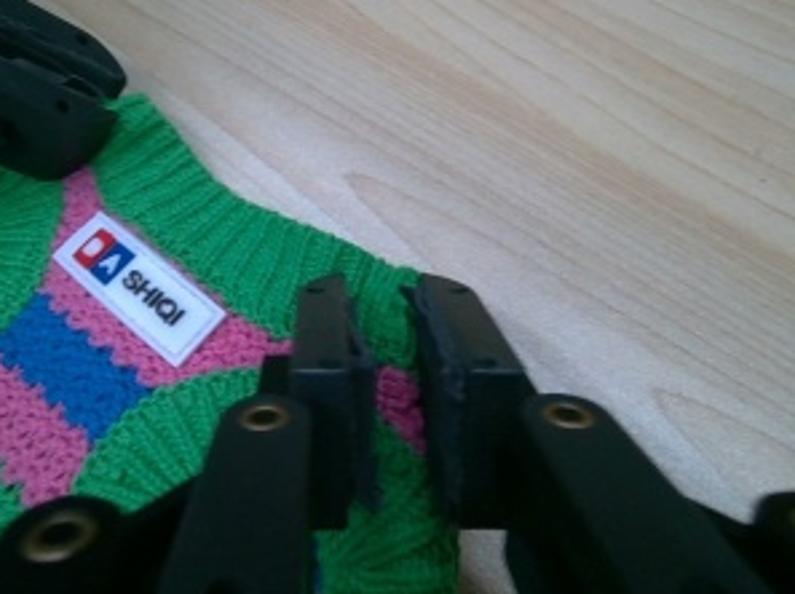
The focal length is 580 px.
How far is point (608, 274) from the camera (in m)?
0.120
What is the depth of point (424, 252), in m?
0.126
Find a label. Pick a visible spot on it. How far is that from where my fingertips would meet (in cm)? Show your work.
Where the fingertips would meet: at (379, 317), depth ≈ 11.2 cm
Label: at (124, 274), depth ≈ 10.2 cm
Ahead = object depth − fingertip depth = 10.2 − 11.2 = -1.0 cm
Right of the fingertips ≈ -4.6 cm
Down from the fingertips ≈ -0.8 cm
Total distance = √(ahead² + right² + down²) = √((-1.0)² + (-4.6)² + (-0.8)²) = 4.8 cm
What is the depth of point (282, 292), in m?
0.098
